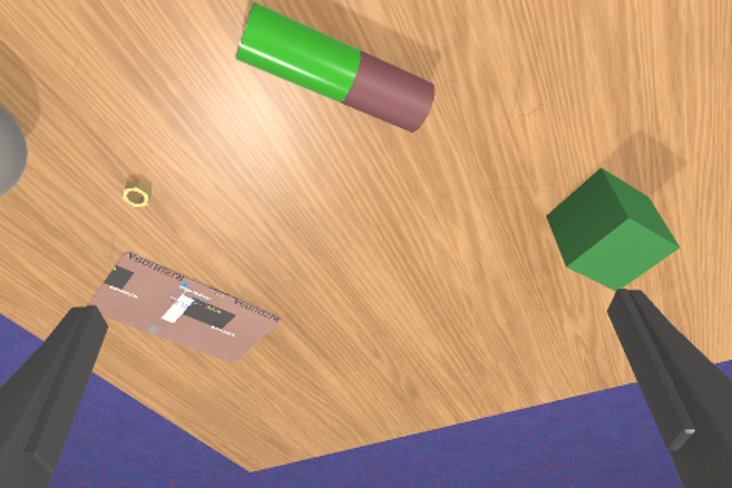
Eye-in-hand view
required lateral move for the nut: left
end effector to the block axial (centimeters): 7.5
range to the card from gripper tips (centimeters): 19.1
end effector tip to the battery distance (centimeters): 8.9
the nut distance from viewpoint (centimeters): 22.5
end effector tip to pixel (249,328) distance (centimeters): 19.1
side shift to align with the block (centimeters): 9.8 right
